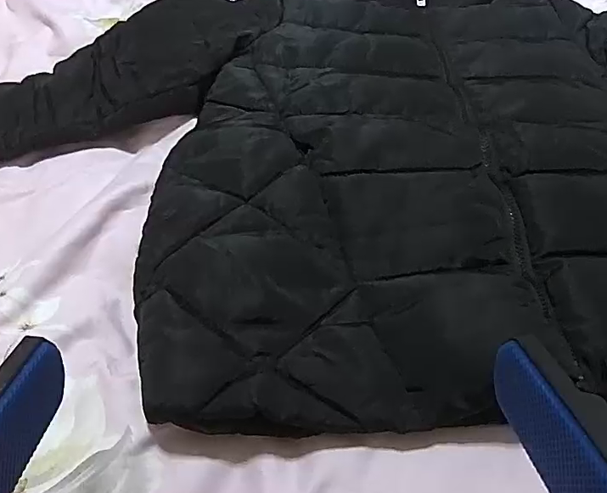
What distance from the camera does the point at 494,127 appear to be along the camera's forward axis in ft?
1.347

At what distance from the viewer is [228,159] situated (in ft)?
1.240

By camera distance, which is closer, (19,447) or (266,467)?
(19,447)

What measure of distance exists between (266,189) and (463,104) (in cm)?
20.6

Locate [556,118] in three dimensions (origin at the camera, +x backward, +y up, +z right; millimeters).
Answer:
(-421, 109, 229)

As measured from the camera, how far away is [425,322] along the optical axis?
0.980 ft

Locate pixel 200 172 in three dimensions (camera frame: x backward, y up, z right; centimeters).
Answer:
(-37.2, 5.3, -7.5)

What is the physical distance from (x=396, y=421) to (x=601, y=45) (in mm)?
481

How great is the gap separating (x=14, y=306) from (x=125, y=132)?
0.213 meters

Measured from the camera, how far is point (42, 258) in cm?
33.7

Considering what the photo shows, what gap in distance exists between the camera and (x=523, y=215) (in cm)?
34.4

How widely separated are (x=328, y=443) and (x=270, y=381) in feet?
0.157

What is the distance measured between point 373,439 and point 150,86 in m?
0.358

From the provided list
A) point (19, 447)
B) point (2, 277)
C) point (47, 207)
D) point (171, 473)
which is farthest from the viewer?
point (47, 207)

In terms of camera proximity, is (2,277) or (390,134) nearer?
(2,277)

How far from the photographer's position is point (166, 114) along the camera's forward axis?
459 mm

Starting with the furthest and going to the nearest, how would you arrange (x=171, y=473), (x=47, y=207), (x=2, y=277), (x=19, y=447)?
(x=47, y=207)
(x=2, y=277)
(x=171, y=473)
(x=19, y=447)

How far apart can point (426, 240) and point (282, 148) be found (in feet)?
0.427

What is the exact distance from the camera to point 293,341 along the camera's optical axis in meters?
0.295

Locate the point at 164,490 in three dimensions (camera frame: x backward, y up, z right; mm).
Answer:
(-250, -132, -72)

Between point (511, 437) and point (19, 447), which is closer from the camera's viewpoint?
point (19, 447)

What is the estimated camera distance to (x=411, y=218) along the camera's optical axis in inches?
13.66

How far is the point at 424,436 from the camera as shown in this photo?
0.898ft
